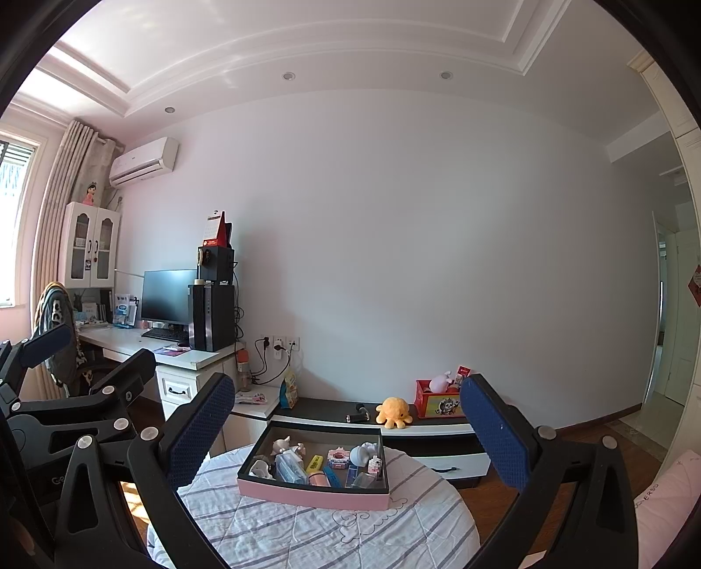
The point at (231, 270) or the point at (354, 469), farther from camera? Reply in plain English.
the point at (231, 270)
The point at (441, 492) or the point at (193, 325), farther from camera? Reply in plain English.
the point at (193, 325)
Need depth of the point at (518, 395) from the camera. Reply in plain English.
Looks like 4.9 ft.
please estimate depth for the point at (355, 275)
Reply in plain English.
5.2 ft.
